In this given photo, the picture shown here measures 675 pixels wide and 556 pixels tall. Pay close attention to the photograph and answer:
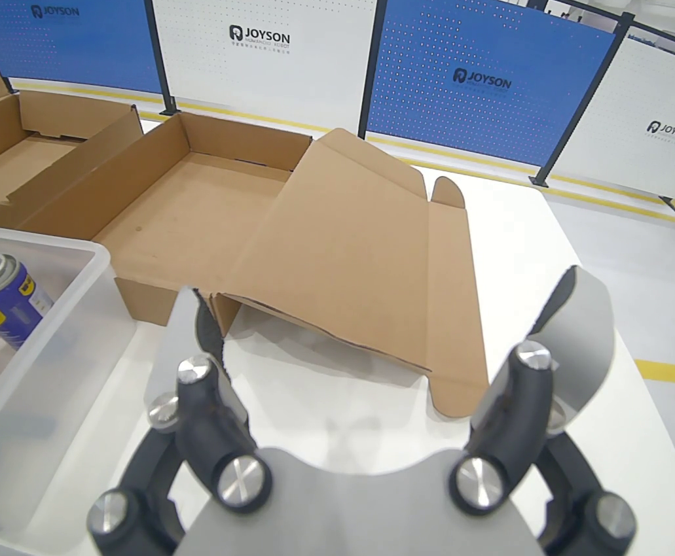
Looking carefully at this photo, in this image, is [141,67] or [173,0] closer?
[173,0]

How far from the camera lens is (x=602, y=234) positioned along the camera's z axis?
6.007ft

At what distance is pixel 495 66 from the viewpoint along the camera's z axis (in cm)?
185.0

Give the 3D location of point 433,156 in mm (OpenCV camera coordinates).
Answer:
(731, -924, 2303)

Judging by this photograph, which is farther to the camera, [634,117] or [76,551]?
[634,117]

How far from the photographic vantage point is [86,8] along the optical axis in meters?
2.030

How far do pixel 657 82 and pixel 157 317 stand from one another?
2852mm

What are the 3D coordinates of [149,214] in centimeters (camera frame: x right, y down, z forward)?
(-24.3, -8.3, 42.0)

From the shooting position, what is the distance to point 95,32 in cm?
214.2

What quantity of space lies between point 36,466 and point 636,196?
135.18 inches

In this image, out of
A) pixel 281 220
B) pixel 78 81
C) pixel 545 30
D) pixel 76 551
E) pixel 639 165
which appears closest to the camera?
pixel 76 551

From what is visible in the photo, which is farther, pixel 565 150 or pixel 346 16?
pixel 565 150

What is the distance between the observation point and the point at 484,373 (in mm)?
302

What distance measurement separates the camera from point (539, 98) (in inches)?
75.27

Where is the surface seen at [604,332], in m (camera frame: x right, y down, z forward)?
(0.071, 0.015, 0.075)

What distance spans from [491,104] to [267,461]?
8.399 feet

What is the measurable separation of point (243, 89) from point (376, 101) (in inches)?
38.37

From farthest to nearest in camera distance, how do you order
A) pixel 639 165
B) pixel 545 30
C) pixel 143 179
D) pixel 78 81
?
pixel 78 81 > pixel 639 165 > pixel 545 30 > pixel 143 179

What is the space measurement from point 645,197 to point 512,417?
341.8cm

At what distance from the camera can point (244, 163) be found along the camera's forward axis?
1.711ft

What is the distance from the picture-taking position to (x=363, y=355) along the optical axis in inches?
12.30

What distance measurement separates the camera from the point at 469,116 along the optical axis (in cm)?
211.6

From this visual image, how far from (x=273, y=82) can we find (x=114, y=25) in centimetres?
114.3
